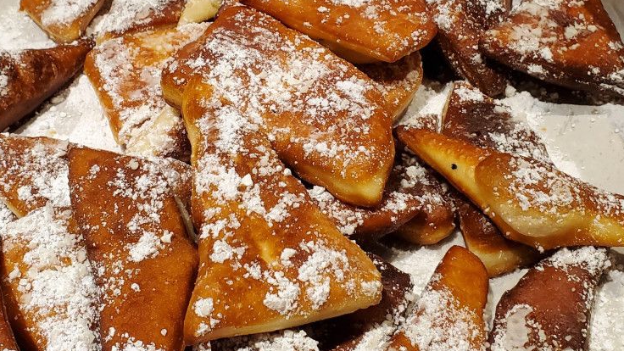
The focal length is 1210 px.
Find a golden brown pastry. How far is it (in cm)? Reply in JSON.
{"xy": [260, 234], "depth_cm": 37.8}
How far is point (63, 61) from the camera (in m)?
0.478
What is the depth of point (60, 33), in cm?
49.5
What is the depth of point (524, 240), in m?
0.406
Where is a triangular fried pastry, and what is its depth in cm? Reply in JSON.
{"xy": [136, 276], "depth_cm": 37.3}
